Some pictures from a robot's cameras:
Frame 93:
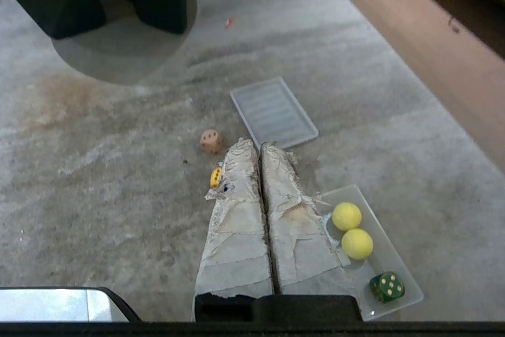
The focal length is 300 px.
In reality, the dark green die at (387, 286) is 6 cm wide.
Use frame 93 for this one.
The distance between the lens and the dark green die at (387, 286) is 61 cm.
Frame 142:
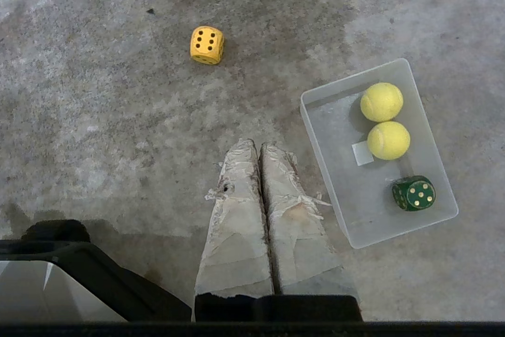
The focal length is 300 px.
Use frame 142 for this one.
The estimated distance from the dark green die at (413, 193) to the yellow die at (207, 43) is 43 cm.
